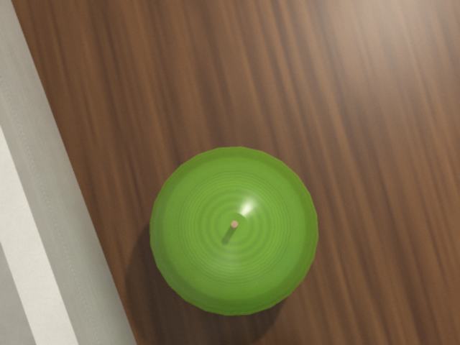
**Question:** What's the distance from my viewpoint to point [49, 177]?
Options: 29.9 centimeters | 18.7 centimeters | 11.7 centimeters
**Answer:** 29.9 centimeters

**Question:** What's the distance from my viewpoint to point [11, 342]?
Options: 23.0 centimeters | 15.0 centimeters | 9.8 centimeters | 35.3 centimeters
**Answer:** 35.3 centimeters

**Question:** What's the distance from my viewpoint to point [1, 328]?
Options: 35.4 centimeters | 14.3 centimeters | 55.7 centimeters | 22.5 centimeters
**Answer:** 35.4 centimeters

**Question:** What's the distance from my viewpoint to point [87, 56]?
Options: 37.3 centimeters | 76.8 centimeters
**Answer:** 37.3 centimeters

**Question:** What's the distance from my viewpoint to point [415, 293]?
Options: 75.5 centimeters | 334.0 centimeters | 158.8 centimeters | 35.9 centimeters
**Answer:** 35.9 centimeters

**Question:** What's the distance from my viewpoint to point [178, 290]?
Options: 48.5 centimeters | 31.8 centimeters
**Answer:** 31.8 centimeters

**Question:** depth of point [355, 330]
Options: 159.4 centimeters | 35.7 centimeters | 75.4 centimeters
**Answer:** 35.7 centimeters

